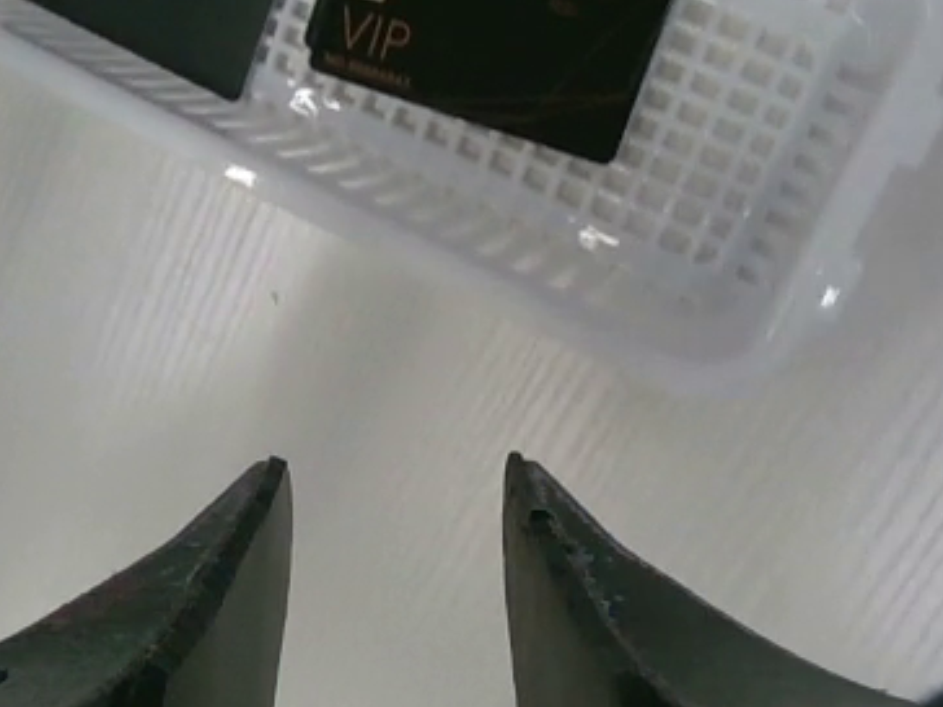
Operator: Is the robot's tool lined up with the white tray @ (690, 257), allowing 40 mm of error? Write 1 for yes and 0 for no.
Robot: 0
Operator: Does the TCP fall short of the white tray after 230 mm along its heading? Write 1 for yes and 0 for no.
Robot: 0
